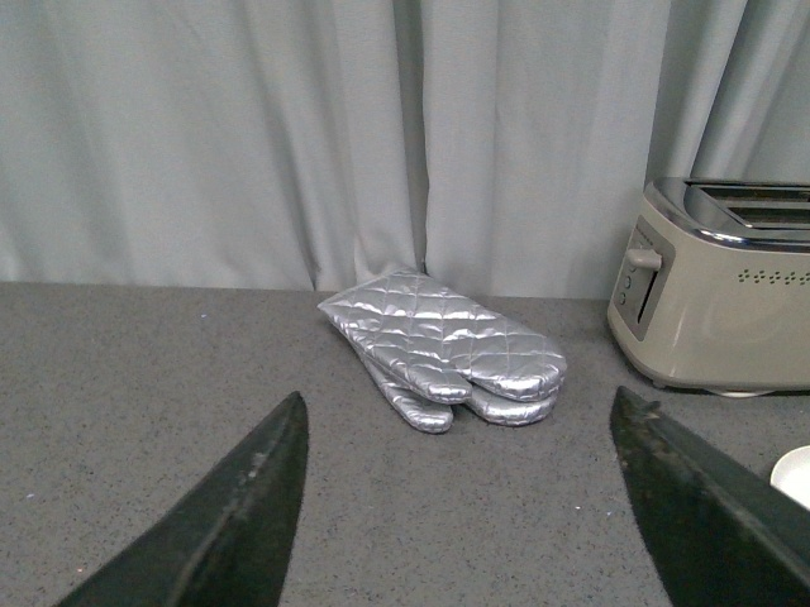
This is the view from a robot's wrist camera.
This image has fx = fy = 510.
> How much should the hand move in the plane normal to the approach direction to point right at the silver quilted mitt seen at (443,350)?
Right 0.032 metres; down 0.242 metres.
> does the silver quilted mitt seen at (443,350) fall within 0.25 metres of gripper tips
No.
